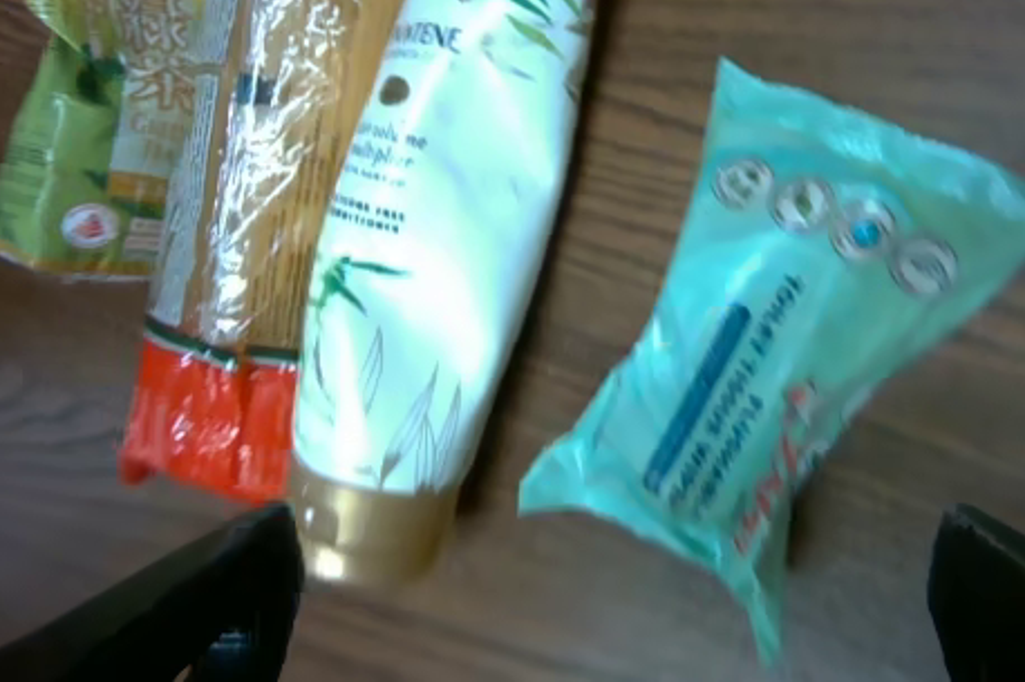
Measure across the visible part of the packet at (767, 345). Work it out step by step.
Actual span ~ 11.8 cm
Opposite edges: (650, 540), (898, 128)
Span in pixels = sqrt((898 - 650)**2 + (540 - 128)**2) = 481 px
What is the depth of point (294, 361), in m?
0.217
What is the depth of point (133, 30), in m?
0.232
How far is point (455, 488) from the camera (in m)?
0.207
